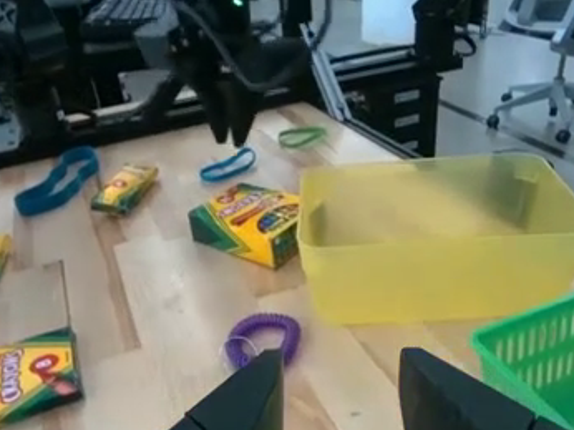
1. For lining up with the smooth translucent yellow plastic bin at x=387, y=211, which lateral direction is correct for the gripper?
right
2. Does a forward move of 0.2 m take the gripper's fingertips past the smooth translucent yellow plastic bin at x=387, y=211? Reply YES or NO.
NO
